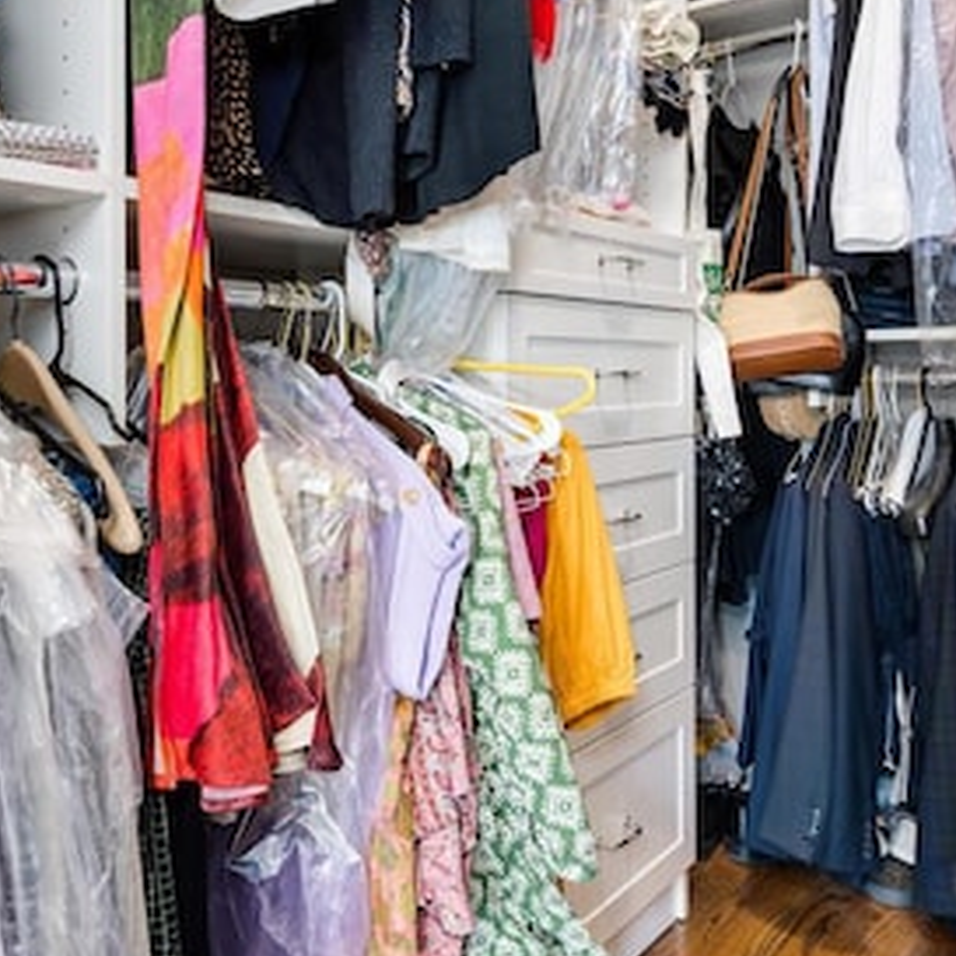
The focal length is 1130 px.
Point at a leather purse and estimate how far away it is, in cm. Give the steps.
Pixel: (779, 299)
Endpoints: (775, 85), (786, 376)
Size in pixels = √((786 - 775)² + (376 - 85)²) = 291 px
True size ≈ 52.2 cm
Distance = focal length · true size / size in pixels = 1130 · 52.2 / 291 = 202.7 cm
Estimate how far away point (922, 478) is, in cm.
201.7
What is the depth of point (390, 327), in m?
1.483
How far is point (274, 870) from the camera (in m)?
1.108
